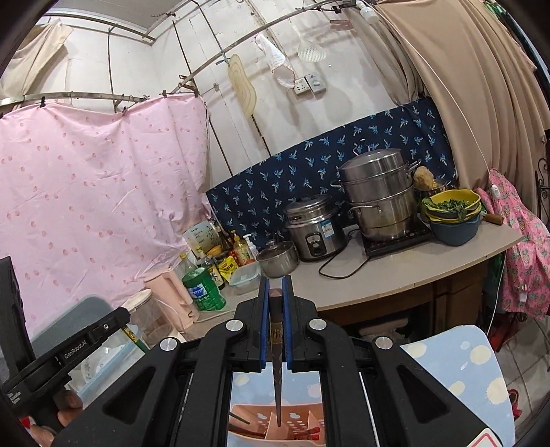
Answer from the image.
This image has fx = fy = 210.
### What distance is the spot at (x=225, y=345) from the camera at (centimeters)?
6.6 centimeters

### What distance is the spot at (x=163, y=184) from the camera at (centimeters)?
100.7 centimeters

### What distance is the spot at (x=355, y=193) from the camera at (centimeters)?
74.0 centimeters

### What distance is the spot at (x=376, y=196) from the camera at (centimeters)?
68.5 centimeters

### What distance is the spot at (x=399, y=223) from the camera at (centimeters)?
69.6 centimeters

